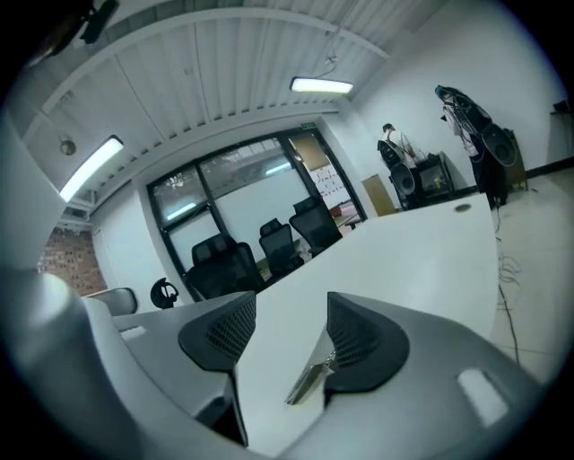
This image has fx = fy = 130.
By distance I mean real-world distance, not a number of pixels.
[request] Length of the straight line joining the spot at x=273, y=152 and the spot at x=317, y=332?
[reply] 2.58 metres.
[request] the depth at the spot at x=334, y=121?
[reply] 2.32 metres.
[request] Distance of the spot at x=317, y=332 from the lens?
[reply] 0.21 metres.
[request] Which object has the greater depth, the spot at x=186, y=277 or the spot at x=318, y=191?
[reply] The spot at x=318, y=191.
